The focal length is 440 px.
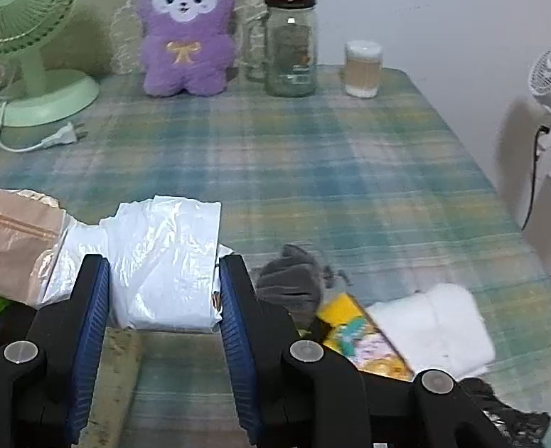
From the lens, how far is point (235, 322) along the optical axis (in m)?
0.10

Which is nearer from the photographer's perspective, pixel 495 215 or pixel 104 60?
pixel 495 215

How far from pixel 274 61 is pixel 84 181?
0.30 m

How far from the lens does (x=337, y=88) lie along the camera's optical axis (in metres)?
0.63

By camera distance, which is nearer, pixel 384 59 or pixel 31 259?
pixel 31 259

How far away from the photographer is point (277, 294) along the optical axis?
0.28 meters

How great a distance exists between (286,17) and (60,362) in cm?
54.3

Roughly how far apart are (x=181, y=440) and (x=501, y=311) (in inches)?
10.13

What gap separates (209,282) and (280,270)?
0.600 ft

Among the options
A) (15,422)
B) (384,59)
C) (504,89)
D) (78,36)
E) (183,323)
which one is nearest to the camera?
(15,422)

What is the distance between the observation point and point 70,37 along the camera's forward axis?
60.9cm

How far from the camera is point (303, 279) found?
285mm

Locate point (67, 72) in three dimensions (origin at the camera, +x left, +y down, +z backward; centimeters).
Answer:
(32.9, -24.1, -61.5)

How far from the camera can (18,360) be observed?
0.07 m

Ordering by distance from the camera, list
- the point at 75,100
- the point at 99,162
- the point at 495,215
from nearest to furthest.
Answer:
the point at 495,215, the point at 99,162, the point at 75,100

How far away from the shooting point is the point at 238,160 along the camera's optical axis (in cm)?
47.2

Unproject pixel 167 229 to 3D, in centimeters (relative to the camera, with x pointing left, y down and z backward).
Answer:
(3.0, 0.2, -11.9)

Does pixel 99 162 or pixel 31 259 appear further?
pixel 99 162

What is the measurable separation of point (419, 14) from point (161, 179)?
51.7cm

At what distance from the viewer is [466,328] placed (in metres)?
0.28

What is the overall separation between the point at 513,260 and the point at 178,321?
35.3 centimetres

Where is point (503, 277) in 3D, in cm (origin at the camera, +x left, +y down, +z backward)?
(-20.4, 5.3, -34.9)

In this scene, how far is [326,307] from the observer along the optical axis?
0.28m
